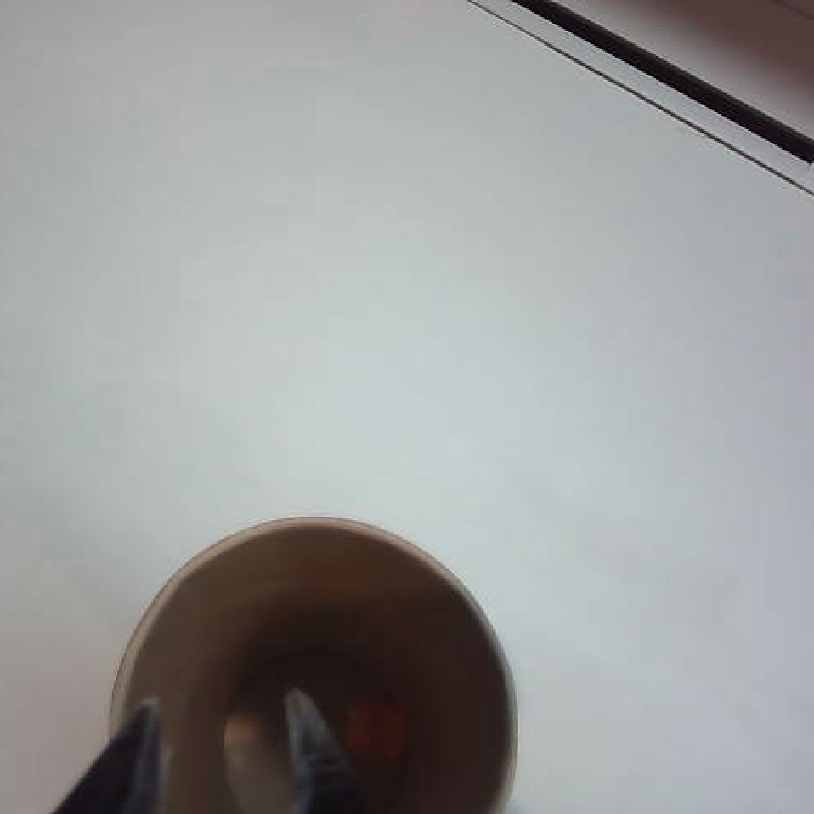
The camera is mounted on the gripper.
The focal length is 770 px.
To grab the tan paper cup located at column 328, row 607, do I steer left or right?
The tan paper cup located at column 328, row 607? right.
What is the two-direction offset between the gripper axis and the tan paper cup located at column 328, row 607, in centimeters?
Shift 1.5 cm right and 6.9 cm down.
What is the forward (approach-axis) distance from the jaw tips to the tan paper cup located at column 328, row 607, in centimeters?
Estimated 8.3 cm.
